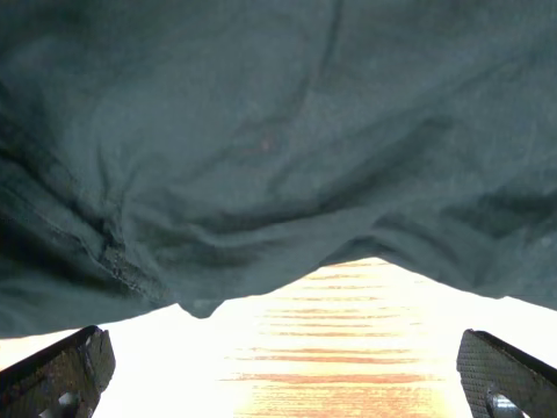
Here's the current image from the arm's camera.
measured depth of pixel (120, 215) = 26 cm
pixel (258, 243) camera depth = 26 cm
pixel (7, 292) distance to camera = 28 cm
